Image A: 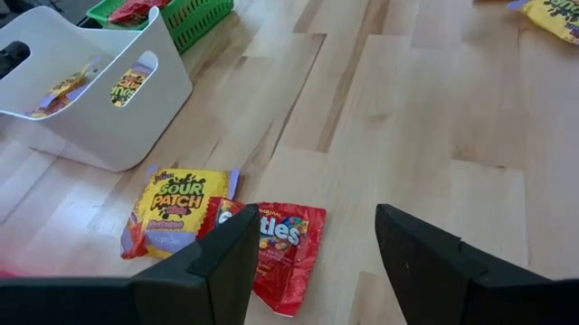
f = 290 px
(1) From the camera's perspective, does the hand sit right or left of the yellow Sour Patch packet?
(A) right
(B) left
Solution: (A) right
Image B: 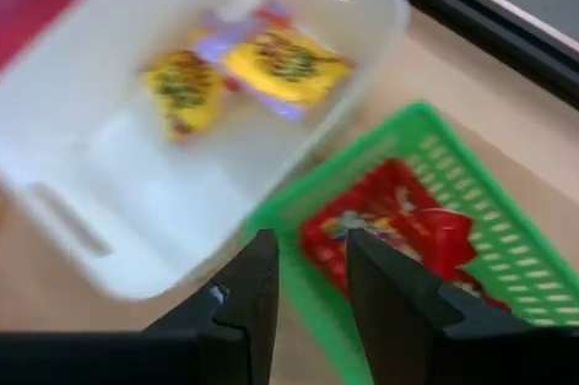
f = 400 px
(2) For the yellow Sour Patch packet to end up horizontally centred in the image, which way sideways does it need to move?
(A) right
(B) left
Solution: (A) right
